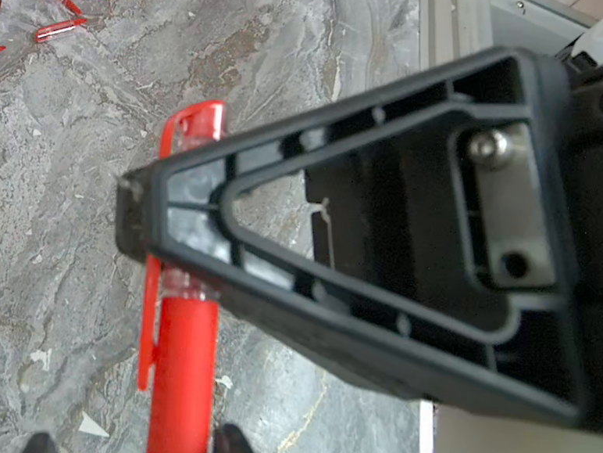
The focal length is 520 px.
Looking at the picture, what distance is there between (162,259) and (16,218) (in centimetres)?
29.0

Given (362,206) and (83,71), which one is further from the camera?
(83,71)

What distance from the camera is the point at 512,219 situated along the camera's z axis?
0.119 m

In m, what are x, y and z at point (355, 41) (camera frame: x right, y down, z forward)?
(0.052, -0.179, 0.569)

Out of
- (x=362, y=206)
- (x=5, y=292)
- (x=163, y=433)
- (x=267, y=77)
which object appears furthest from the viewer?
(x=267, y=77)

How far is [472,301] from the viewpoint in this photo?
4.57 inches

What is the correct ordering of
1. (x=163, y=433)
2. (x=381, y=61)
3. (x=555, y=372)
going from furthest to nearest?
(x=381, y=61)
(x=555, y=372)
(x=163, y=433)

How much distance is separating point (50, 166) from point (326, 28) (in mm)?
325

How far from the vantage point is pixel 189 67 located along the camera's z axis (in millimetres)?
452

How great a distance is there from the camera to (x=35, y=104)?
0.365 meters

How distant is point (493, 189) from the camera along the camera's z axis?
121 millimetres

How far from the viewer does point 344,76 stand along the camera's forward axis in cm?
54.1

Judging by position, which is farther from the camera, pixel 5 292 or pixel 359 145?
pixel 5 292

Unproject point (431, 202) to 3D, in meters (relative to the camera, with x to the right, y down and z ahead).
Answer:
(0.024, -0.005, 0.121)

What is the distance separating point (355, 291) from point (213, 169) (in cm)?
3.2

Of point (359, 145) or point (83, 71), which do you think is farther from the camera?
point (83, 71)

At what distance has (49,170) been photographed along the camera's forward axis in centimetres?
35.2

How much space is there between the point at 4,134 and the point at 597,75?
13.75 inches

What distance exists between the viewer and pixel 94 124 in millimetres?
384

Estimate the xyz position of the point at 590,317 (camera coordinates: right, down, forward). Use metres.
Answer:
(0.049, 0.014, 0.119)

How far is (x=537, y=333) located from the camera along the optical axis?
11.7 centimetres

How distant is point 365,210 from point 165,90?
0.336m

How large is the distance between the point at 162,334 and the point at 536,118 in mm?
82
